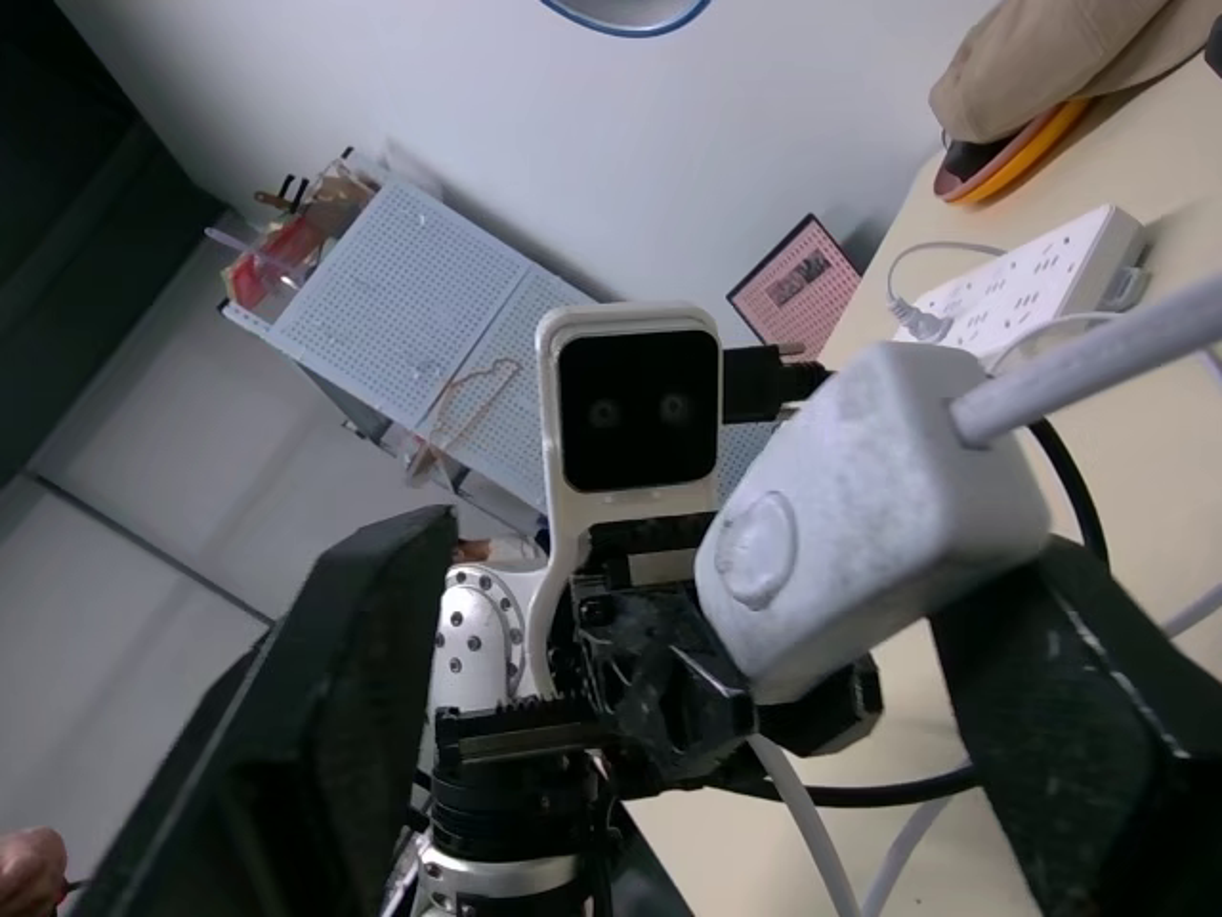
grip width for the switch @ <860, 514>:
24 mm
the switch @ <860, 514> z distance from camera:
70 mm
